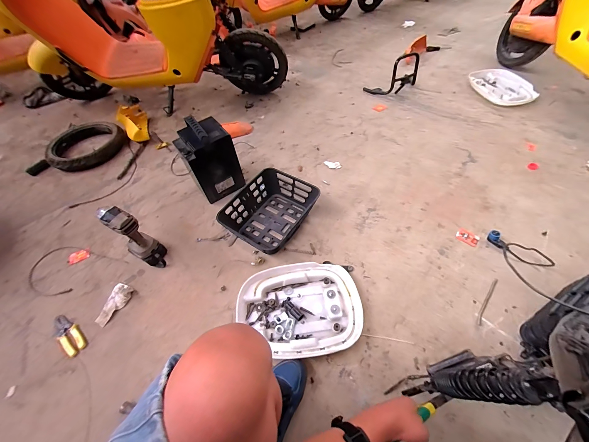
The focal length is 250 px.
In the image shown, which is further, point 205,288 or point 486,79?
point 486,79

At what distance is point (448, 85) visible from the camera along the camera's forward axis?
1.704 meters

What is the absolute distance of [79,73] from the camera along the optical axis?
5.587 feet

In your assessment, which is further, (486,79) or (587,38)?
(486,79)

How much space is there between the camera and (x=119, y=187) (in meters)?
1.155

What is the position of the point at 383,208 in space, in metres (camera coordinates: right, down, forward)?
(0.364, -0.050, 1.032)

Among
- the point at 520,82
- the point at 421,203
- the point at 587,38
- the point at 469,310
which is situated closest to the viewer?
the point at 469,310

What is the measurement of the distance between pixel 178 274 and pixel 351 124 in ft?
3.940

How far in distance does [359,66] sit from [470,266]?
5.772 ft

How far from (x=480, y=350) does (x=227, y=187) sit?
1031 millimetres

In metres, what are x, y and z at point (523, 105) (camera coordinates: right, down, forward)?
(1.387, -0.697, 1.519)

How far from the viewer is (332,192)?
1.091 m

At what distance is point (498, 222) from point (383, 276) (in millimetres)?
537

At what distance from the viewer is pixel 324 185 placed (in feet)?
3.691

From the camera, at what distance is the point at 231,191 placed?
111.7cm

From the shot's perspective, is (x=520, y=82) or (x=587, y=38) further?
(x=520, y=82)

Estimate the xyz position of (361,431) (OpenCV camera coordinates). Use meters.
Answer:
(0.098, 0.308, 0.368)

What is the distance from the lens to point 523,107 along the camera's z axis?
1.524 m

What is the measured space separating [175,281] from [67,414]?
1.303ft

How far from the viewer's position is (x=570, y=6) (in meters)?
1.339

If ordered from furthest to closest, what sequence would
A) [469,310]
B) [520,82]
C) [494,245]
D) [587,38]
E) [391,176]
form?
[520,82] → [587,38] → [391,176] → [494,245] → [469,310]

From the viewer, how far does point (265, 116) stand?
1573 mm

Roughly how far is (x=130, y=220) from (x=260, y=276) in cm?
41.5
